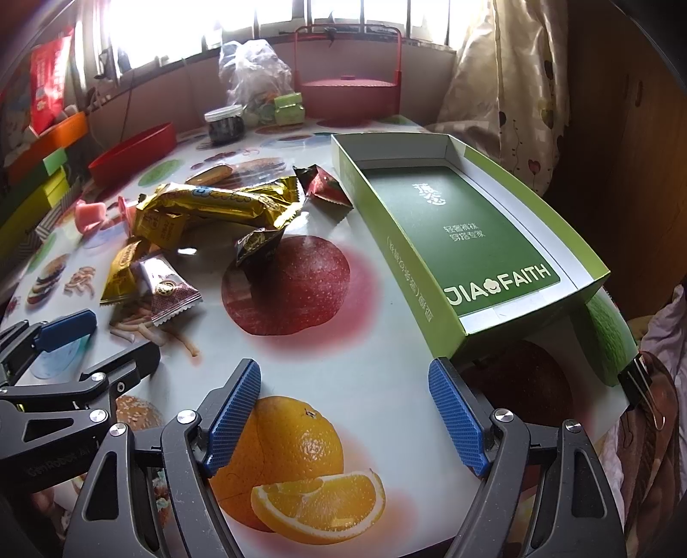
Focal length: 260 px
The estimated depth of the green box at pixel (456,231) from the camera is 19 cm.
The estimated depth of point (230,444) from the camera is 7 cm.
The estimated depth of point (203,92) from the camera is 47 cm.
